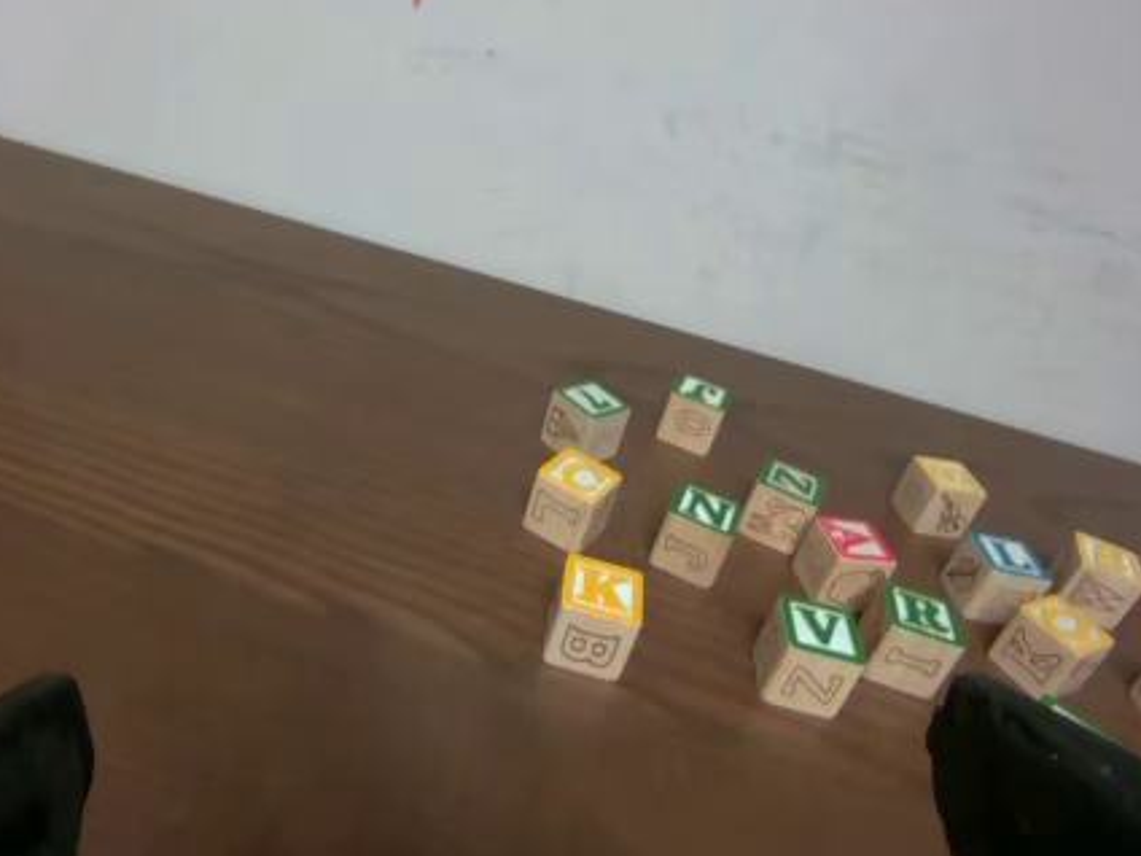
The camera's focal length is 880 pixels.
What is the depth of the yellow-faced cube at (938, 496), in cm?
47.4
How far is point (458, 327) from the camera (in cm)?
54.7
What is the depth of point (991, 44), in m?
0.503
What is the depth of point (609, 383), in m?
0.526
